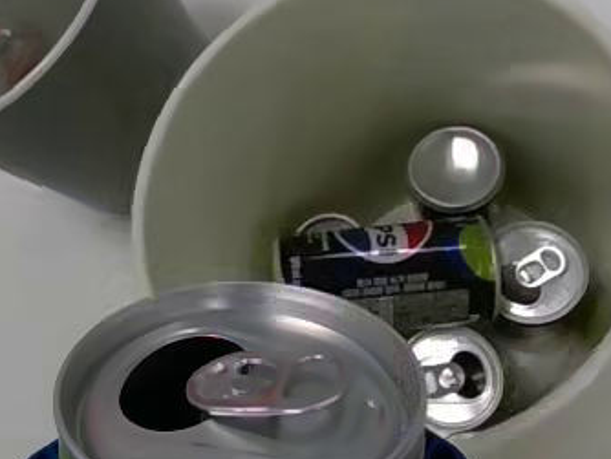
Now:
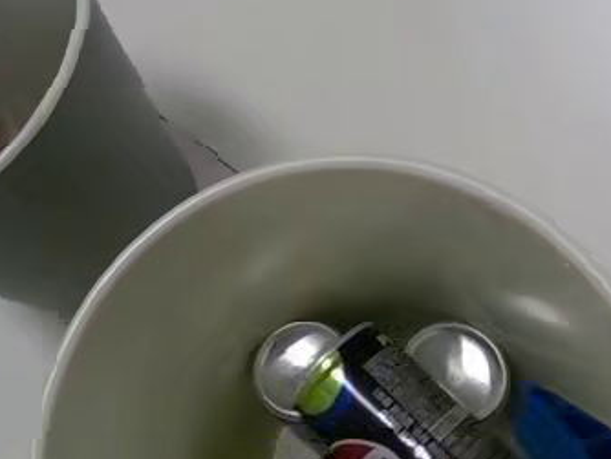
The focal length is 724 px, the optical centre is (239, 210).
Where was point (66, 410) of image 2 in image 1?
[150, 210]
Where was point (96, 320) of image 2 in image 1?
[163, 138]
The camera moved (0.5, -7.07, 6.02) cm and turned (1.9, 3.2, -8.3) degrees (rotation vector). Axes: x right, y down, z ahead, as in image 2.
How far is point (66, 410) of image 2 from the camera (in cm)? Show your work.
Match in image 1: (150, 210)
Lens distortion: small
With the camera's turn undone = (150, 210) rotated by (-1.9, -3.2, 8.3) degrees = (108, 218)
Shift in y = 218 - 410 = -192 px
Pixels from centre = 218 - 210 = 8 px
Depth = (focal length * move down - pixels from centre * move ahead) / shift = (724 * (-7.07) - 8 * 6.02) / (-192) = (-5118.68 - 48.16) / (-192) = -5166.84 / (-192) = 26.9 cm
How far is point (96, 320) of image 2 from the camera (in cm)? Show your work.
Match in image 1: (163, 138)
Lens distortion: small
With the camera's turn undone = (163, 138) rotated by (-1.9, -3.2, 8.3) degrees = (132, 148)
Shift in y = 148 - 320 = -172 px
Pixels from centre = 148 - 210 = -62 px
Depth = (focal length * move down - pixels from centre * move ahead) / shift = (724 * (-7.07) - (-62) * 6.02) / (-172) = (-5118.68 - (-373.24)) / (-172) = -4745.44 / (-172) = 27.6 cm
